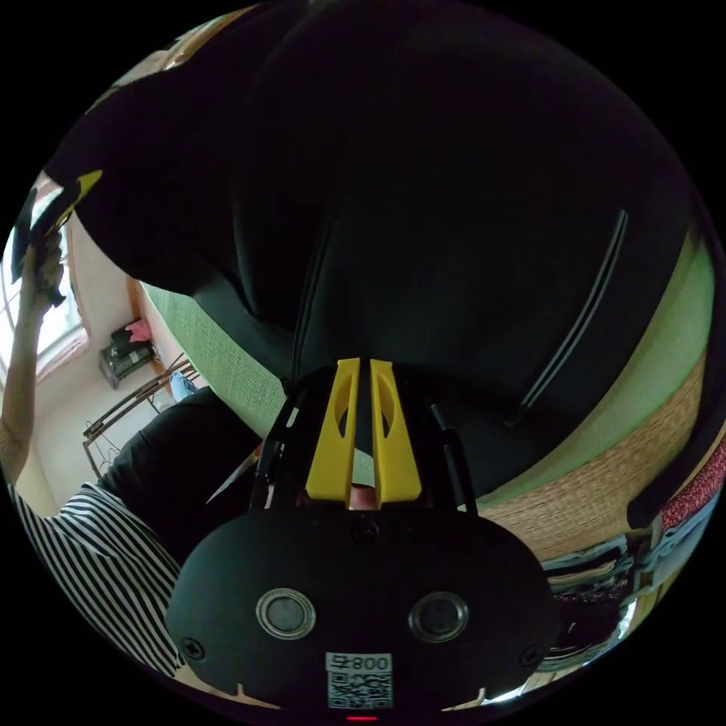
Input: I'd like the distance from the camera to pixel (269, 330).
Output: 17.2 cm
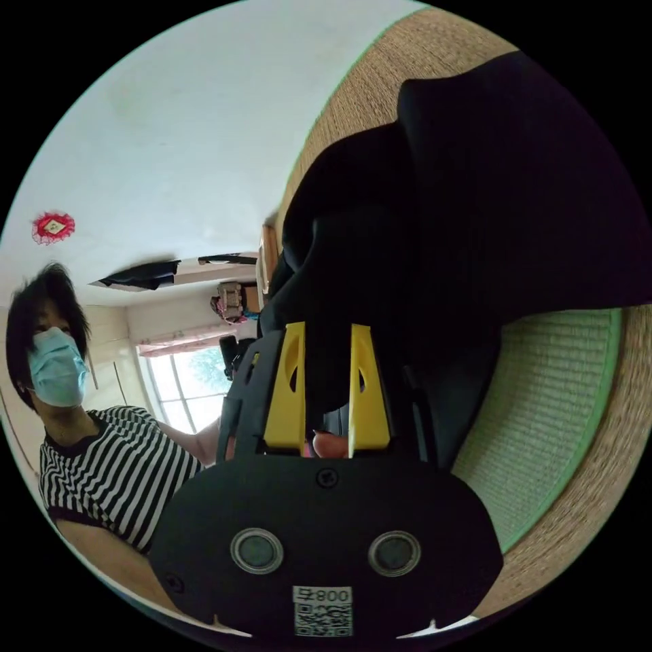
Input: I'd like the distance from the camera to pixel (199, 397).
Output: 312.8 cm
